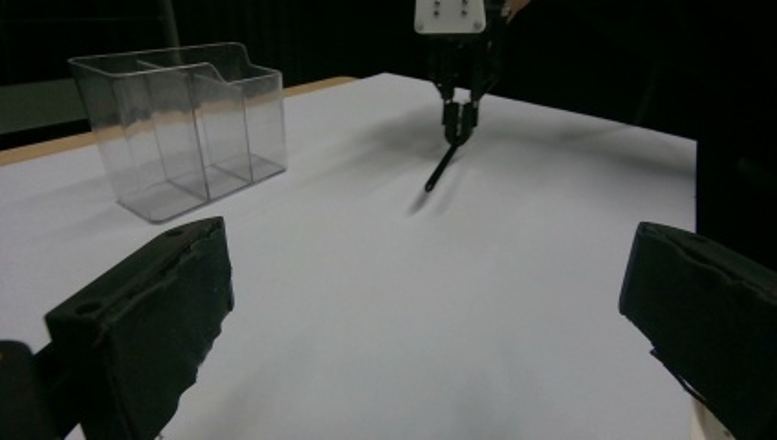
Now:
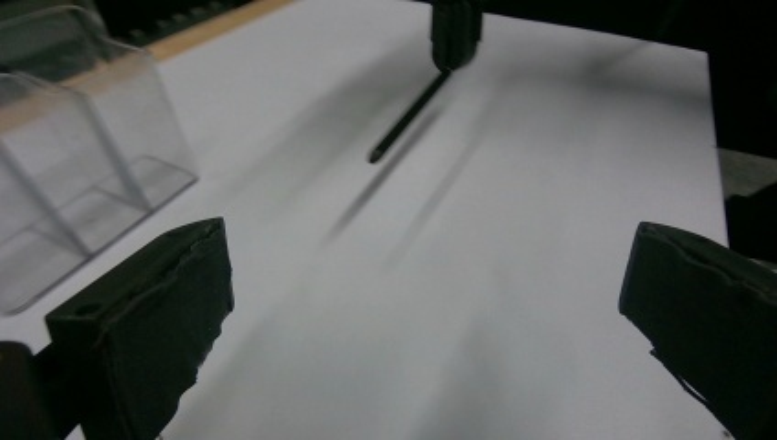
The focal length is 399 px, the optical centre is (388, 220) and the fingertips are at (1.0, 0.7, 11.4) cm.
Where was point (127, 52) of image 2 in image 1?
[264, 73]
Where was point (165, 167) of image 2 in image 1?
[261, 161]
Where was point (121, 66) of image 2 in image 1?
[261, 87]
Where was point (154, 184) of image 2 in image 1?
[258, 165]
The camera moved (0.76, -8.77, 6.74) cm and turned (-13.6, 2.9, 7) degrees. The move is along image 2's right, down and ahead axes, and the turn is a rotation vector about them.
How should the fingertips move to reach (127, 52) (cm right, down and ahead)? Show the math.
Same point in image 1: (264, 73)
Lens distortion: small
With the camera's turn undone = (264, 73) rotated by (13.6, -2.9, -7) degrees = (198, -30)
Disparity in y = -30 - 52 = -82 px
Pixels from centre = -30 - 220 = -250 px
Depth = (focal length · move down - pixels from centre · move ahead) / disparity = (399 · (-8.77) - (-250) · 6.74) / (-82) = (-3499.23 - (-1685)) / (-82) = -1814.23 / (-82) = 22.1 cm
Right of the camera ≈ -14.6 cm
Down from the camera ≈ -9.5 cm
Offset = (right, down, depth) - fingertips = (-14.6, -9.5, 22.1) - (1.0, 0.7, 11.4) = (-15.6, -10.2, 10.7) cm
Between the fingers? no
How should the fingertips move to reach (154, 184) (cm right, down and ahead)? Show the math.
Same point in image 1: (258, 165)
Lens distortion: small
With the camera's turn undone = (258, 165) rotated by (13.6, -2.9, -7) degrees = (214, 81)
Disparity in y = 81 - 184 = -103 px
Pixels from centre = 81 - 220 = -139 px
Depth = (focal length · move down - pixels from centre · move ahead) / disparity = (399 · (-8.77) - (-139) · 6.74) / (-103) = (-3499.23 - (-936.86)) / (-103) = -2562.37 / (-103) = 24.9 cm
Right of the camera = (x - centre x) · depth / focal length = (154 - 388) · 24.9 / 399 = -14.6 cm
Down from the camera = (y - centre y) · depth / focal length = (184 - 220) · 24.9 / 399 = -2.2 cm
Offset = (right, down, depth) - fingertips = (-14.6, -2.2, 24.9) - (1.0, 0.7, 11.4) = (-15.6, -2.9, 13.5) cm
Between the fingers? no
